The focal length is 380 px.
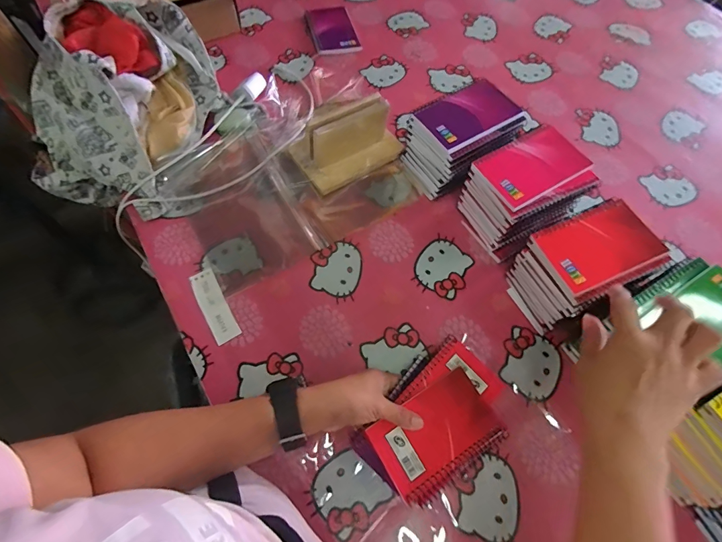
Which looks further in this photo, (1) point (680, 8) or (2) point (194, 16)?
(1) point (680, 8)

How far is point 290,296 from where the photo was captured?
1.640ft

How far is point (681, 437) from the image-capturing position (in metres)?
0.381

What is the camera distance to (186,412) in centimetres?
35.7

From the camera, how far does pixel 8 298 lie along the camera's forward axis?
4.142 feet

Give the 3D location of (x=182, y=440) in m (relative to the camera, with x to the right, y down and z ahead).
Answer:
(-0.158, 0.150, 0.335)

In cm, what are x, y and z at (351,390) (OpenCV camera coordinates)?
(-1.0, 12.1, 38.2)

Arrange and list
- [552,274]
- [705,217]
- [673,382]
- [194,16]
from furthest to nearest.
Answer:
[194,16] → [705,217] → [552,274] → [673,382]

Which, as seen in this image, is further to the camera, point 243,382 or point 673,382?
point 243,382

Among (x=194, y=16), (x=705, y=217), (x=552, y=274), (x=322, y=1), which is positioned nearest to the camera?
(x=552, y=274)

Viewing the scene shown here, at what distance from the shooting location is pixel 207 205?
1.882 feet

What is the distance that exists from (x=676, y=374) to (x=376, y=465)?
0.905 feet

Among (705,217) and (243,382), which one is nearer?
(243,382)

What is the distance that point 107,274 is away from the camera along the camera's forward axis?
1306 millimetres

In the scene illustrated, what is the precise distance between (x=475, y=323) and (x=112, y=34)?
24.87 inches

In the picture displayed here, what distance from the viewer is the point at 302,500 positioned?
404 mm

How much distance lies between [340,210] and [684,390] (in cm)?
43.5

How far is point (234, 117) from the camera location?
1.969 feet

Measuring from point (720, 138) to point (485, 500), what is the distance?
706 millimetres

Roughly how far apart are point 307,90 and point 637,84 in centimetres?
60.1

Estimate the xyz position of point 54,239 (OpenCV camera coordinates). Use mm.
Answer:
(-977, -99, 1205)

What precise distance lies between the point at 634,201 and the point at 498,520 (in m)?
0.491

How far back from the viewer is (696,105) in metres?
0.675
